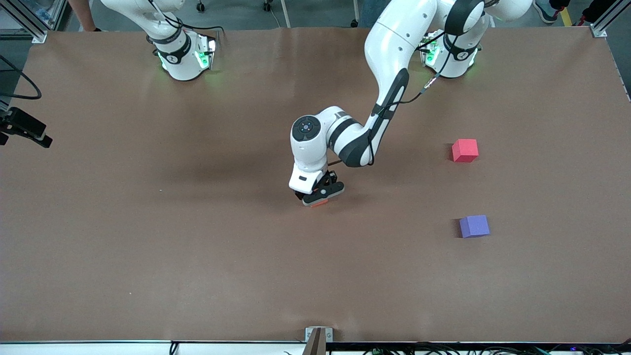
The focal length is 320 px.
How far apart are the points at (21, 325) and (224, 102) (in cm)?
94.9
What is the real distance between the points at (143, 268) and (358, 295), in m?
0.688
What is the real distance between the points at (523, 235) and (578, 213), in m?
0.213
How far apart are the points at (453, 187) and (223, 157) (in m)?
0.819
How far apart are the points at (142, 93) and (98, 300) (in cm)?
75.9
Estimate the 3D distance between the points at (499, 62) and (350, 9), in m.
1.490
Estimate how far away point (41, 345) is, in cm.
97.0
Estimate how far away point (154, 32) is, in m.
1.066
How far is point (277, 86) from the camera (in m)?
1.274
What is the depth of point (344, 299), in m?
0.996
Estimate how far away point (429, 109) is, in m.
1.227
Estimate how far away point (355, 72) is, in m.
1.285
